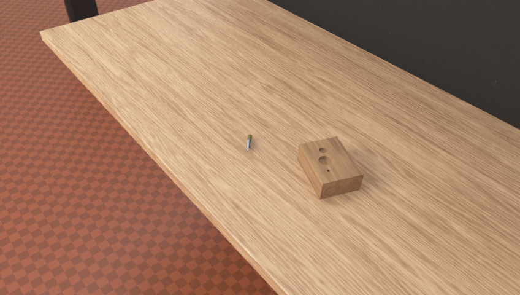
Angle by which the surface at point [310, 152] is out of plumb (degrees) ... 90
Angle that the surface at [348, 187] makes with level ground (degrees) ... 90
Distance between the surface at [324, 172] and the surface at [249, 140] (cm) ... 18.6
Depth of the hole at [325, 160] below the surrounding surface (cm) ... 0.8
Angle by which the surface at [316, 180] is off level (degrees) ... 90
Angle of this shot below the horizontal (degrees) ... 42
